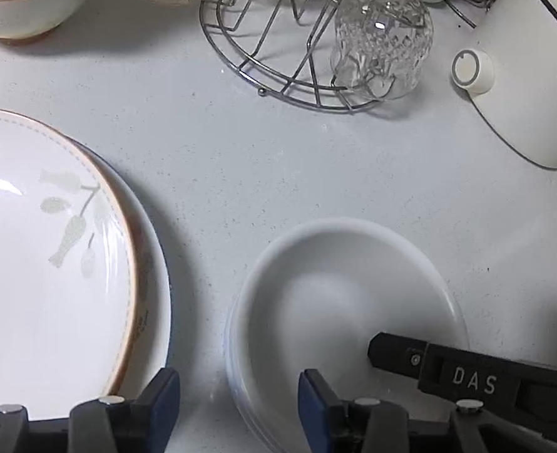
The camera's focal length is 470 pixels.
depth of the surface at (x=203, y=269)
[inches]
About 10.1 inches
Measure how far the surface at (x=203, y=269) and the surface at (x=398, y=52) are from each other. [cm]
About 19.0 centimetres
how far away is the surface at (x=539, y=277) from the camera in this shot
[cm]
About 35.0 centimetres
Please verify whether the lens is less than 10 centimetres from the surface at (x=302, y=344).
Nope
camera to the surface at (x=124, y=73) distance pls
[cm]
About 30.2 centimetres
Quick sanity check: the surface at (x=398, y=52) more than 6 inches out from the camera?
Yep
